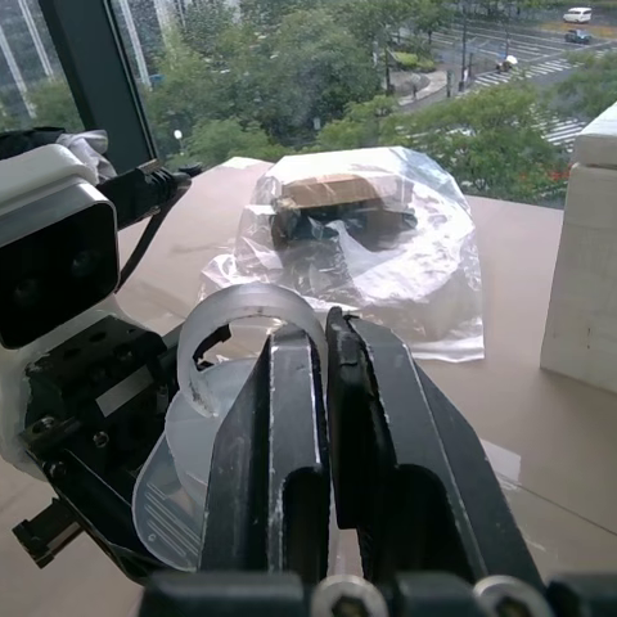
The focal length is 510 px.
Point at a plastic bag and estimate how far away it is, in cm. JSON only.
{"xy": [365, 232], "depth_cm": 48.6}
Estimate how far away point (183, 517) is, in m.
0.125
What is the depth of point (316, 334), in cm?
8.9
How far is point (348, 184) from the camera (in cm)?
50.7
